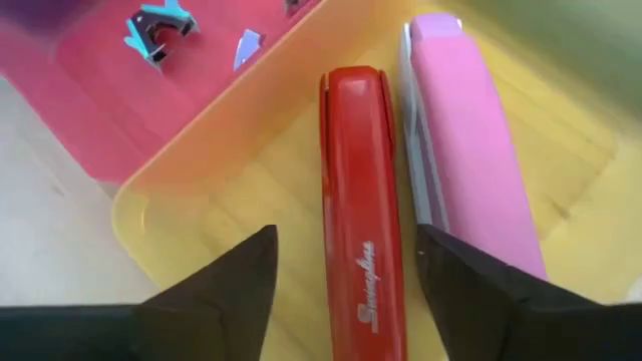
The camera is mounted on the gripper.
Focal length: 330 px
**Question:** If the column index for the red stapler at 357,120 were accidentally copied from the pink stapler at 471,201, would it be too large or too small, with columns numbered left to right?
**Answer:** Too large

**Question:** If a finger tracing straight across the picture must touch the pink stapler at 471,201 before the red stapler at 357,120, does it start from the left or right?
**Answer:** Right

